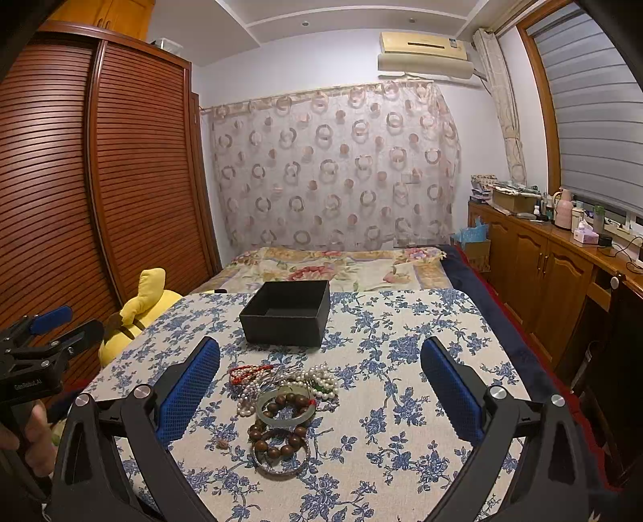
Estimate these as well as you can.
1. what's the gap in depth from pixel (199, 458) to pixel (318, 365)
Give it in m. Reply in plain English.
Relative to the camera, pixel (318, 365) is deeper than pixel (199, 458) by 0.13 meters.
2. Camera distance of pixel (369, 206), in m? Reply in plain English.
From where the picture was taken, pixel (369, 206) is about 2.15 meters away.
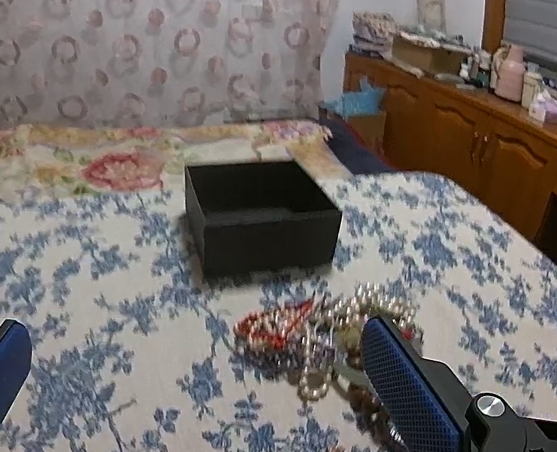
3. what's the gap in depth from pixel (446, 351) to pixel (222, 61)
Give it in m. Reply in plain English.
Relative to the camera, pixel (222, 61) is deeper than pixel (446, 351) by 1.80 meters.
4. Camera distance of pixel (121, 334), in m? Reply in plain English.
From where the picture was taken, pixel (121, 334) is about 0.29 meters away.
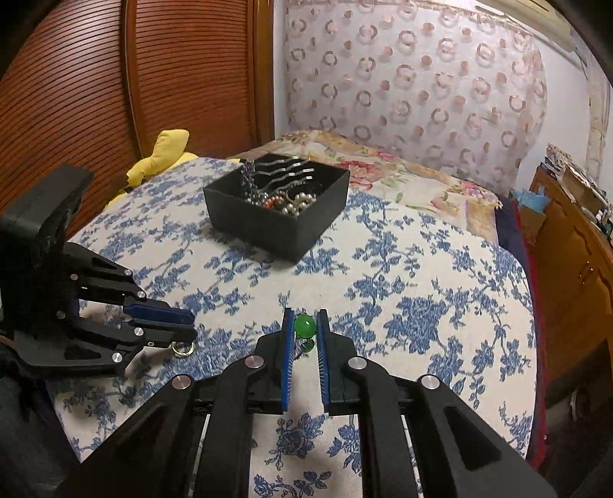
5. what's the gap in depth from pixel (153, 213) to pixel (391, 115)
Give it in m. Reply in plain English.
Relative to the camera, pixel (391, 115) is deeper than pixel (153, 213) by 1.30 meters.
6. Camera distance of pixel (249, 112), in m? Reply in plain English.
From where the picture was taken, pixel (249, 112) is about 1.15 meters away.
